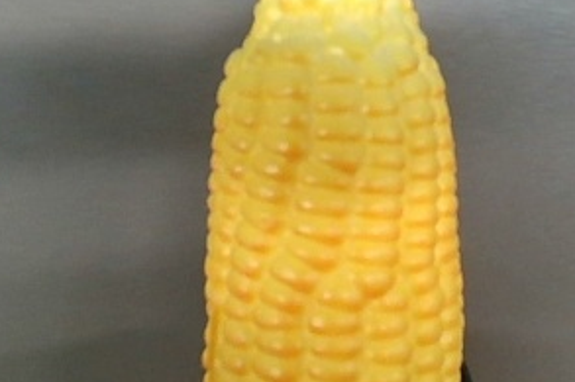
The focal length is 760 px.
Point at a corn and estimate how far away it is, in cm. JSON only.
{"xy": [336, 318], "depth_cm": 11.8}
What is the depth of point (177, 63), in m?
0.168
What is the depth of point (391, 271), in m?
0.119
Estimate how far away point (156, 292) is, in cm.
17.7
